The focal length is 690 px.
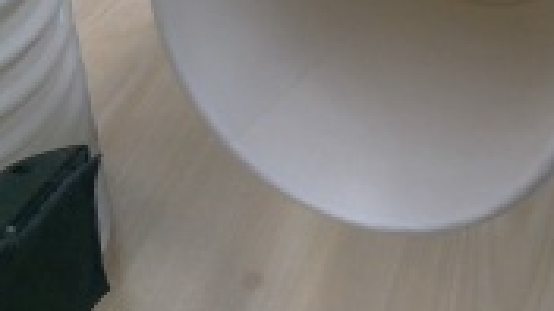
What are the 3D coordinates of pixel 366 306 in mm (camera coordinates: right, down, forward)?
(29, 48, 219)

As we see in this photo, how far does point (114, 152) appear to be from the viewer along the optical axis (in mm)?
252

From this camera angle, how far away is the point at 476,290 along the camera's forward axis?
226 mm

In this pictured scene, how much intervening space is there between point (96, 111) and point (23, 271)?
7.65 inches

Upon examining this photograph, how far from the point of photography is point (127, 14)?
30.4 centimetres

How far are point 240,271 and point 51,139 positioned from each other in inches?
3.13

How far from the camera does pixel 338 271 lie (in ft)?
0.742

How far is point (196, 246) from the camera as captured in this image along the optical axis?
0.747 ft

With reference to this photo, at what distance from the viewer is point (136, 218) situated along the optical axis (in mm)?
233

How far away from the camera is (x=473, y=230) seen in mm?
242

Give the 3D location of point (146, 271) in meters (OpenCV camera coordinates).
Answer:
(-0.042, 0.037, 0.220)

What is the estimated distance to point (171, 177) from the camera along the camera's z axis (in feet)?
0.806

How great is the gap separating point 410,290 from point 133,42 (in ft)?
0.510

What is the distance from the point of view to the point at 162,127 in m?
0.261

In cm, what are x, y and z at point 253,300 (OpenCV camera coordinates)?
(-0.7, 4.6, 21.7)
